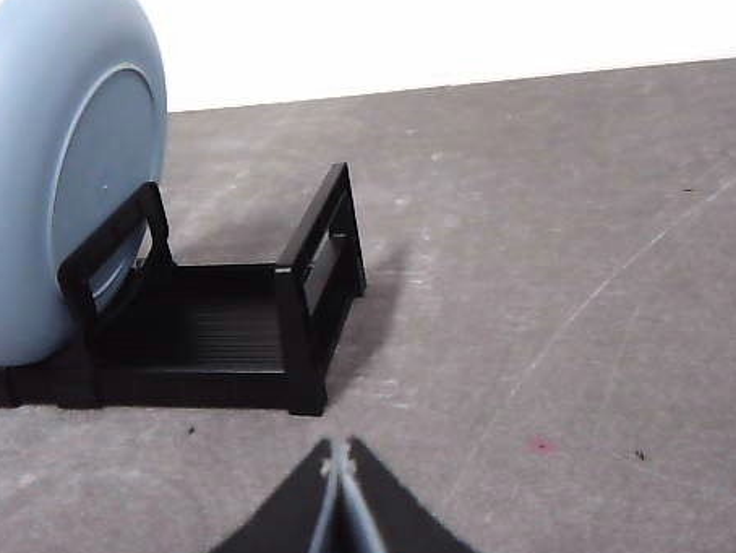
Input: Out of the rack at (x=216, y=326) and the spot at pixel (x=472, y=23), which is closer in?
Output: rack at (x=216, y=326)
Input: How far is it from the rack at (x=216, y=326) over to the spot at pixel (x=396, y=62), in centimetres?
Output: 46.2
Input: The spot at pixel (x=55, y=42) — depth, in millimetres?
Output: 292
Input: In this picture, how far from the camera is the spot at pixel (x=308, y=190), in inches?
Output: 22.9
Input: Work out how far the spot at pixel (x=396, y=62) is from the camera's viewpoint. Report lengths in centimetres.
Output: 77.9
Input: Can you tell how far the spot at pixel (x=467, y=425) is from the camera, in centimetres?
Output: 31.9
